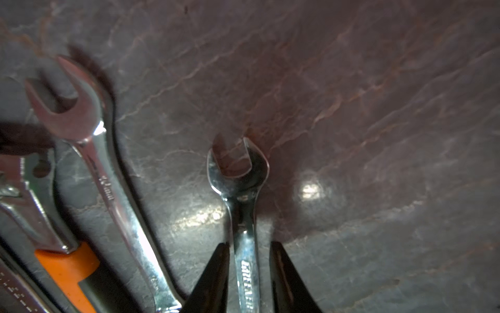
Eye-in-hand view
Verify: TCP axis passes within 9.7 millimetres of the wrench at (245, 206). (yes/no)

No.

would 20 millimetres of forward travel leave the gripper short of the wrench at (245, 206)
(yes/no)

No.

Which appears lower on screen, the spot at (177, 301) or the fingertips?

The spot at (177, 301) is lower in the image.

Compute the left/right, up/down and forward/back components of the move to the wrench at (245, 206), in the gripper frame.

1 millimetre left, 24 millimetres up, 8 millimetres forward.

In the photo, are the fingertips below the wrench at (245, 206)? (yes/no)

Yes.

